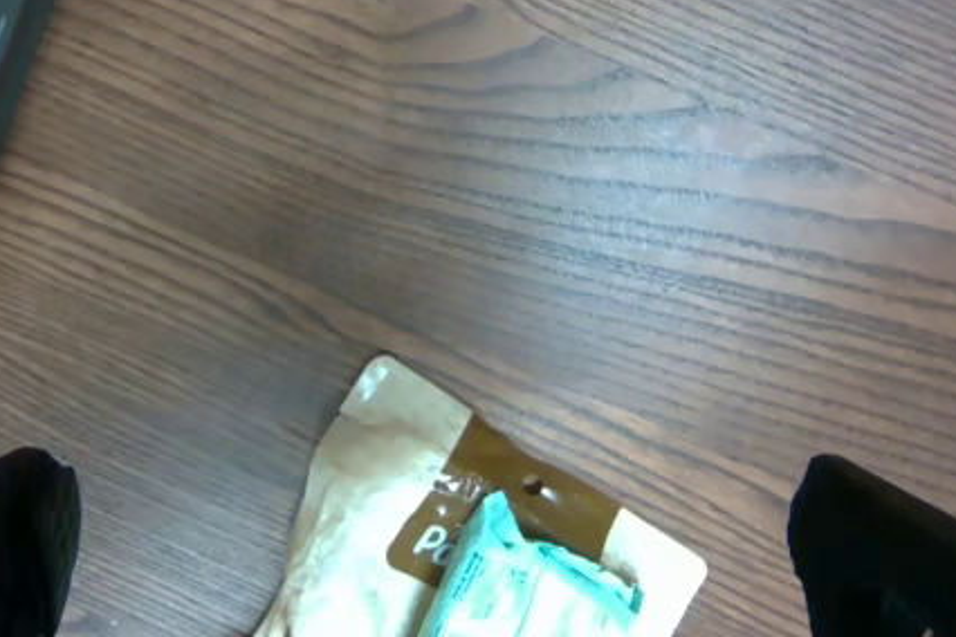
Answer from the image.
Let me know the depth of the teal packet @ <526, 591>.
(A) 0.248m (B) 0.452m
Answer: (A) 0.248m
Is moving up or moving down in the wrist cam view what aims the gripper at the teal packet @ <526, 591>?
(A) down (B) up
Answer: (A) down
For alignment with the teal packet @ <526, 591>, what lateral step should the arm take?
(A) left 0.037m (B) right 0.037m
Answer: (B) right 0.037m
